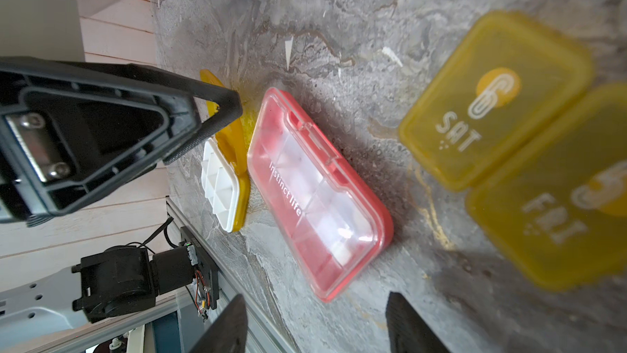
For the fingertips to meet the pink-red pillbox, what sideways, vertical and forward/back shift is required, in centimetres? 0.2 left / 2.8 up / 4.5 forward
